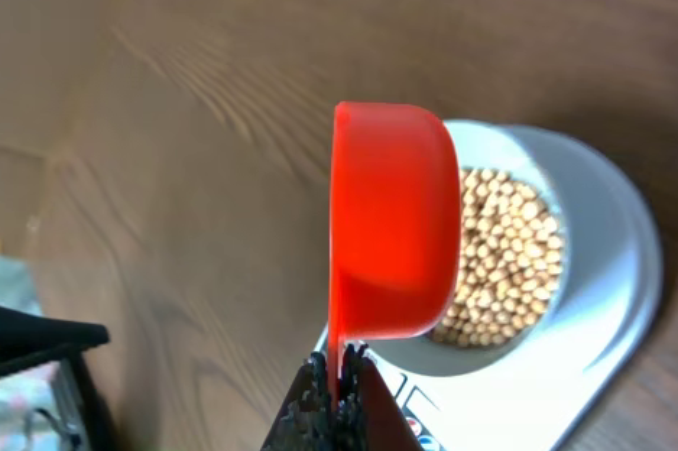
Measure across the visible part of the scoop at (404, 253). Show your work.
Real size ≈ 2.6 cm
Endpoints: (332, 252), (457, 255)
Apparent size = √((457 − 332)² + (255 − 252)²) = 125 px
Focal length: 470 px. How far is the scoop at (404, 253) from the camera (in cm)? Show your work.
Depth = focal length × real size ÷ apparent size = 470 × 2.6 ÷ 125 = 9.8 cm
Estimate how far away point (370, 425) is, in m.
0.067
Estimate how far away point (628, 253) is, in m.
0.204
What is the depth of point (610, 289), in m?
0.205
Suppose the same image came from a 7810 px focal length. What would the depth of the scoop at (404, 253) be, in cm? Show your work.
Depth = focal length × real size ÷ apparent size = 7810 × 2.6 ÷ 125 = 162.4 cm
